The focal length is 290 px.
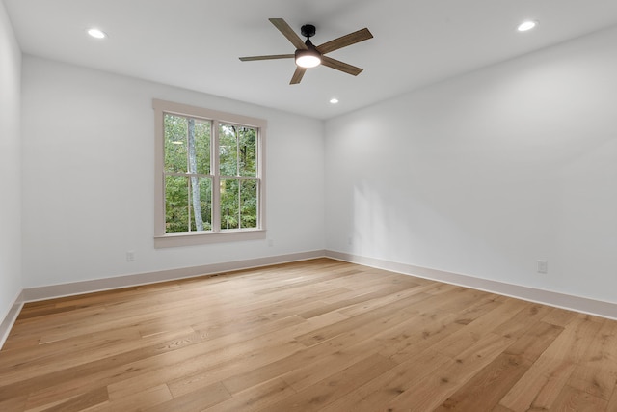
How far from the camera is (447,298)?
330 centimetres

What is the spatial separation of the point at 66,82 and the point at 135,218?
1.76 meters

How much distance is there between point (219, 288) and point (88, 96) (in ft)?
9.32

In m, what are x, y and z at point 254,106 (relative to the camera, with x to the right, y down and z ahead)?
(-0.93, -1.69, 4.95)

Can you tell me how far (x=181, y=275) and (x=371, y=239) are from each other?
304 centimetres

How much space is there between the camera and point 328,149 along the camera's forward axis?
580 centimetres

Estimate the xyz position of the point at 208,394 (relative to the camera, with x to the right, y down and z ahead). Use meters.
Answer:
(-0.56, 1.06, 1.63)

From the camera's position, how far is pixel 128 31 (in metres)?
2.81

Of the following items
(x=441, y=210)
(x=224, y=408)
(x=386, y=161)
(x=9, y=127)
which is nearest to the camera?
(x=224, y=408)

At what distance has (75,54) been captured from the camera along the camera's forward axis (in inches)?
127

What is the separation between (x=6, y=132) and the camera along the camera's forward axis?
8.23ft

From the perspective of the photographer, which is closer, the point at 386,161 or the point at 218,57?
the point at 218,57

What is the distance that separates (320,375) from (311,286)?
76.8 inches

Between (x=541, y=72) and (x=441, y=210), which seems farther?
(x=441, y=210)

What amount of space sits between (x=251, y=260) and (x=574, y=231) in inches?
165

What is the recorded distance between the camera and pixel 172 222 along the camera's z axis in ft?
13.9

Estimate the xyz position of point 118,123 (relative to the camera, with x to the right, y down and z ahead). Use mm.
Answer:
(-2448, -1066, 3736)

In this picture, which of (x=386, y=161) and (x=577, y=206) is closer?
(x=577, y=206)

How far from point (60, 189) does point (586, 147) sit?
5.71 meters

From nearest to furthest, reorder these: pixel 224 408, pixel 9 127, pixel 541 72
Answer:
pixel 224 408 < pixel 9 127 < pixel 541 72

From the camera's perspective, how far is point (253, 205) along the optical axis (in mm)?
5078

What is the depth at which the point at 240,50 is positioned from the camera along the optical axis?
3160 millimetres

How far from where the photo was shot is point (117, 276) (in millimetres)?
3707
